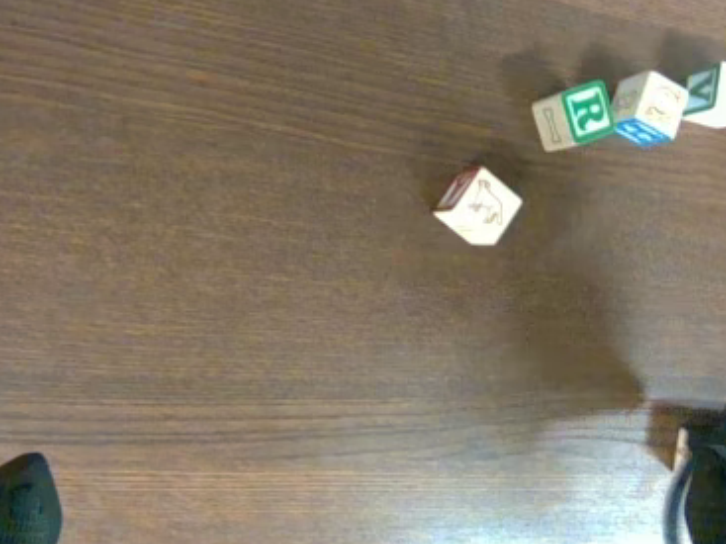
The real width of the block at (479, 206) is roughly 36 millimetres.
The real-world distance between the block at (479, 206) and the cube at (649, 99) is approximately 124 millimetres.
